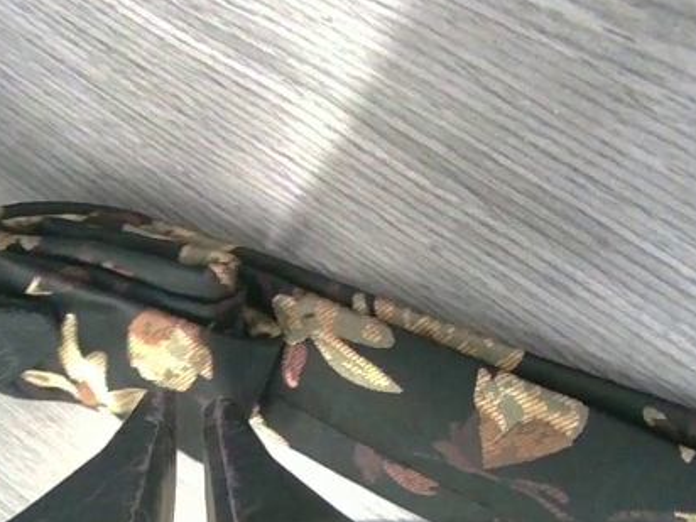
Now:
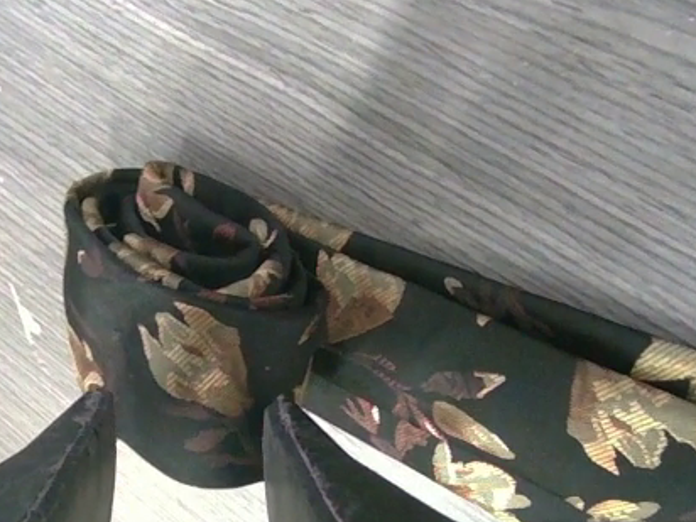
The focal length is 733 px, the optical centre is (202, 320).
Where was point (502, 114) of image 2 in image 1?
[538, 142]
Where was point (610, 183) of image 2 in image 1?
[647, 219]
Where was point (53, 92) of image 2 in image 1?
[27, 87]
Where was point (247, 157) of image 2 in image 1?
[250, 171]
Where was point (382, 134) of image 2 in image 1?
[405, 155]
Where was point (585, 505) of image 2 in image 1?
out of view
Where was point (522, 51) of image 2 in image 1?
[567, 79]
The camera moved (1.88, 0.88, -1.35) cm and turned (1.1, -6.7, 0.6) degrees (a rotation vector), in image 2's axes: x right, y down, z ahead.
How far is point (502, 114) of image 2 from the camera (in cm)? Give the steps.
In image 1: (538, 142)
Lens distortion: small
Without the rotation = (538, 142) rotated by (-1.1, 6.7, -0.6) degrees = (644, 142)
Shift in x = 644 − 502 = 142 px
Pixels from centre = 644 − 202 = 442 px
Depth = (focal length × move right − pixels from centre × move ahead) / shift = (733 × 1.88 − 442 × (-1.35)) / 142 = (1378.04 − (-596.7)) / 142 = 1974.74 / 142 = 13.9 cm
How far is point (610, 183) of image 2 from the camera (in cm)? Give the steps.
In image 1: (647, 219)
Lens distortion: small
Without the rotation = (647, 219) rotated by (-1.1, 6.7, -0.6) degrees = (771, 220)
Shift in x = 771 − 610 = 161 px
Pixels from centre = 771 − 202 = 569 px
Depth = (focal length × move right − pixels from centre × move ahead) / shift = (733 × 1.88 − 569 × (-1.35)) / 161 = (1378.04 − (-768.15)) / 161 = 2146.19 / 161 = 13.3 cm
